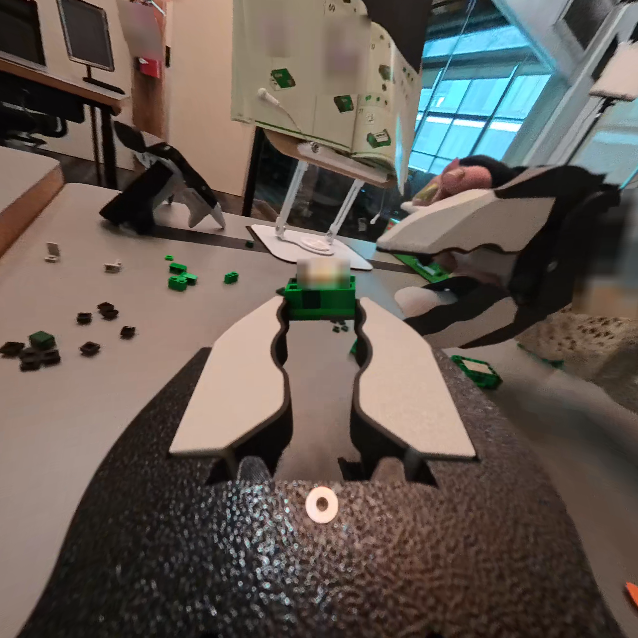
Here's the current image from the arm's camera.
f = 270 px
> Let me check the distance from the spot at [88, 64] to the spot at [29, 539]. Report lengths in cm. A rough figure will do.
Approximately 292 centimetres.
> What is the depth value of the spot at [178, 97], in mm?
2807 millimetres or so.
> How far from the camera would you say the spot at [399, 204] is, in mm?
Depth: 3690 millimetres.
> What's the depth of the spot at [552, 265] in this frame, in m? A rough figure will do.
Its depth is about 0.15 metres.
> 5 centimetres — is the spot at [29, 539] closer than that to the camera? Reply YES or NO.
NO
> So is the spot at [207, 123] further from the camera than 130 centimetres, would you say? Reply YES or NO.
YES
